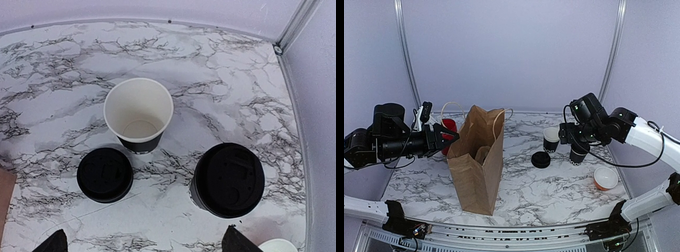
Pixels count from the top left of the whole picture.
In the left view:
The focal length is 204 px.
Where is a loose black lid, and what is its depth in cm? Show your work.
Location: (105, 175)
Opposite edges: (105, 147), (105, 203)
Size in pixels = 203 - 147 = 56 px
True size ~ 8.7 cm
Distance = focal length * true size / size in pixels = 204 * 8.7 / 56 = 31.7 cm
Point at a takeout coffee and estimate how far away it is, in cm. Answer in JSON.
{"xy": [228, 179], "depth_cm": 20.5}
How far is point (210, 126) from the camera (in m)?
0.358
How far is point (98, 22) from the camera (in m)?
0.468
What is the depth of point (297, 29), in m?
0.385
